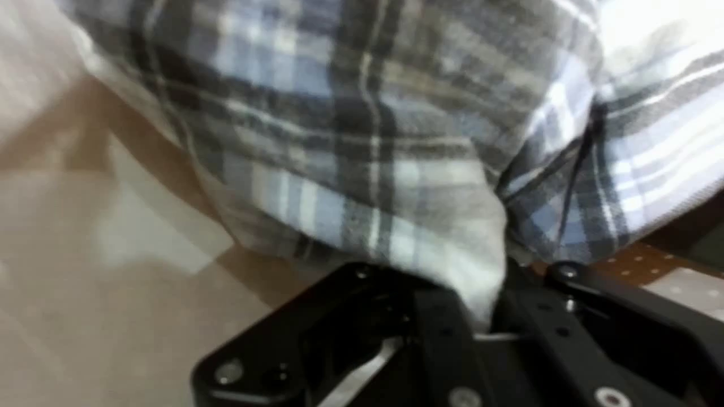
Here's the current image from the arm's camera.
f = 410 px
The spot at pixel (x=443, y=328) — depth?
About 90 mm

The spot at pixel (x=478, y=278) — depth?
About 107 mm

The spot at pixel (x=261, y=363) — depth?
About 86 mm

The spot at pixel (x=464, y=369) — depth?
About 75 mm

